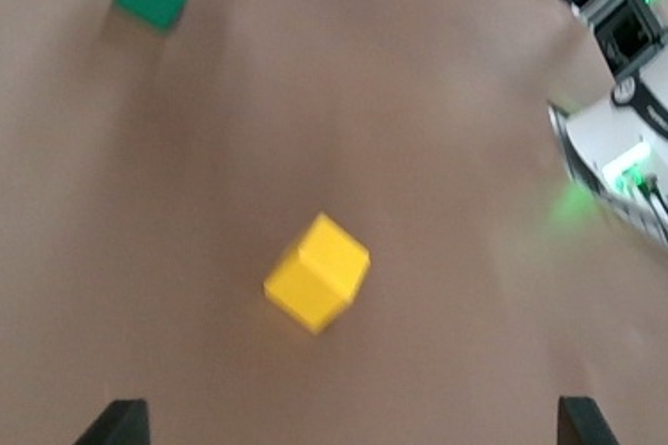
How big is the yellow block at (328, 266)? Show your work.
Physical size ≈ 7.3 cm
Edges: (289, 314), (352, 237)
Apparent size = √((352 - 289)² + (314 - 237)²) = 99 px
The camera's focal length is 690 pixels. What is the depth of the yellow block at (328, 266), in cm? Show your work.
Depth = focal length × physical size / apparent size = 690 × 7.3 / 99 = 50.9 cm
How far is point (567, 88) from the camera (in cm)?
127.8
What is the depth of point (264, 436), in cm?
42.3
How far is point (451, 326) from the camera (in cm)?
60.9
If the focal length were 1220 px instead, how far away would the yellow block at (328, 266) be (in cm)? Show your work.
Depth = focal length × physical size / apparent size = 1220 × 7.3 / 99 = 90.0 cm
